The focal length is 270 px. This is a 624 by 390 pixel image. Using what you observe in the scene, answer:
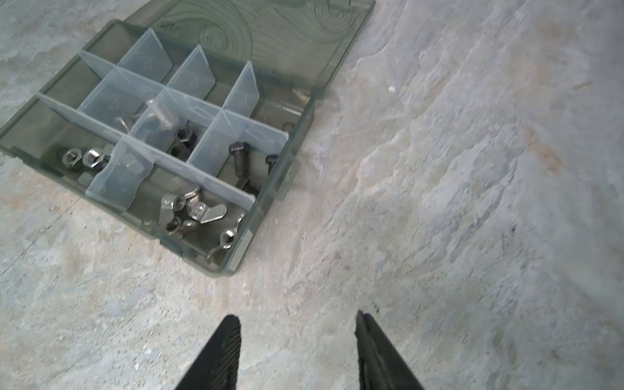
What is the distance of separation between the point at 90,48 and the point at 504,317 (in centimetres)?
51.6

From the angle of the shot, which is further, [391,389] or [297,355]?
[297,355]

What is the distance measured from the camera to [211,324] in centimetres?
24.3

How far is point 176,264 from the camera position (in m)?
0.260

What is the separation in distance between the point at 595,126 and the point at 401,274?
272 millimetres

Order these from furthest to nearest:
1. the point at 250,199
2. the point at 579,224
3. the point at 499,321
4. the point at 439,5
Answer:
the point at 439,5 > the point at 579,224 > the point at 499,321 > the point at 250,199

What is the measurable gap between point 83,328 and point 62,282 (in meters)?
0.052

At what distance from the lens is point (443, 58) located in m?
0.350

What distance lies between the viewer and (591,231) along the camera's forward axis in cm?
27.1

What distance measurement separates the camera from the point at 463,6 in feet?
1.266

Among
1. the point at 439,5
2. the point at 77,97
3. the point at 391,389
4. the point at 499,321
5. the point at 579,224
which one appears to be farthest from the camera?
the point at 439,5

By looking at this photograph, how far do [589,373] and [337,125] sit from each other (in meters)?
0.289

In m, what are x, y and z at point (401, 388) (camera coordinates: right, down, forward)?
(0.020, 0.042, 0.067)

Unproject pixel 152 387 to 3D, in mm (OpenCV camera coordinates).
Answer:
(-134, 150, 226)

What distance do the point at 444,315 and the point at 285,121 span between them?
9.42 inches

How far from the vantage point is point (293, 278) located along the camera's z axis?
257mm

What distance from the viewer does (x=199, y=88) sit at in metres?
0.311

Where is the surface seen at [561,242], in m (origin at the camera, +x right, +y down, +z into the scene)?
(0.229, 0.040, 0.268)

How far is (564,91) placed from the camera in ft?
1.078

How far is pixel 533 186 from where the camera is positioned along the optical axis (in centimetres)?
28.7

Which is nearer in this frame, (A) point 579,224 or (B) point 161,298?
(B) point 161,298

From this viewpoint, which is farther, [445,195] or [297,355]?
[445,195]
